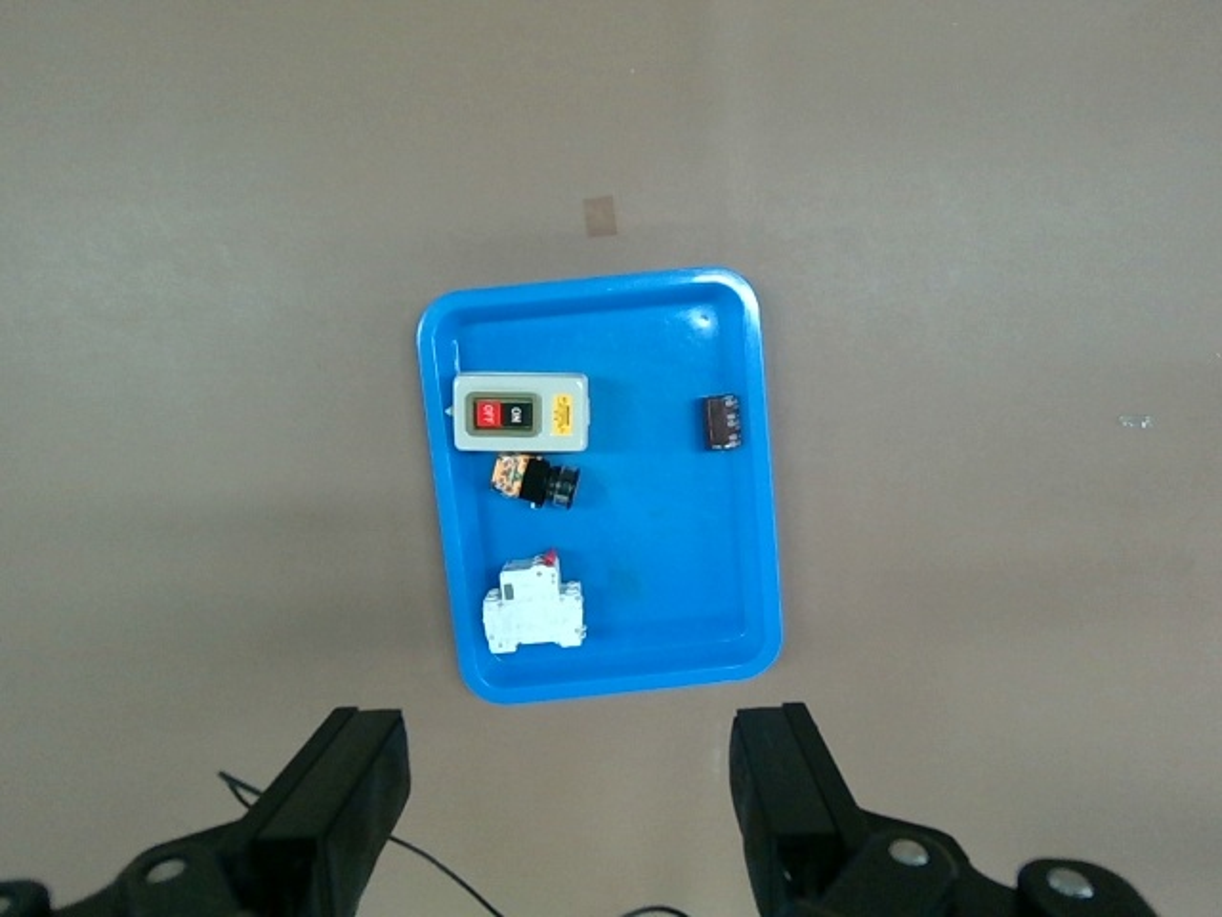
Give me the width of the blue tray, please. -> Roughly 26.0 cm.
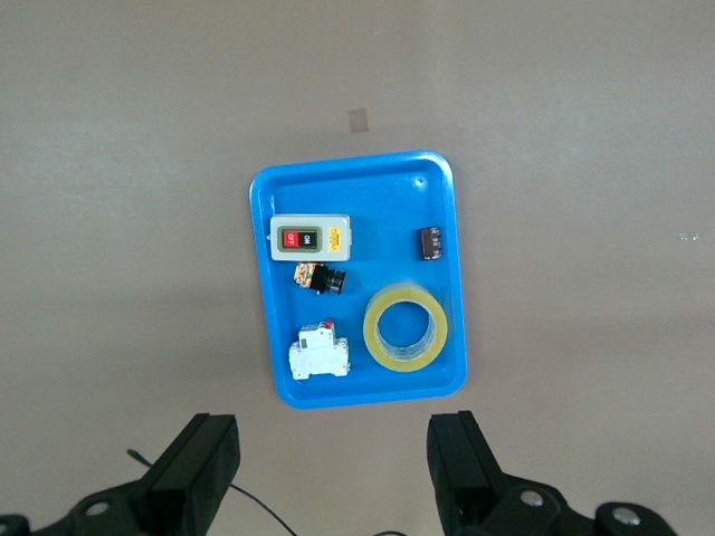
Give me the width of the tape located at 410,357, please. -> Roughly 10.9 cm.
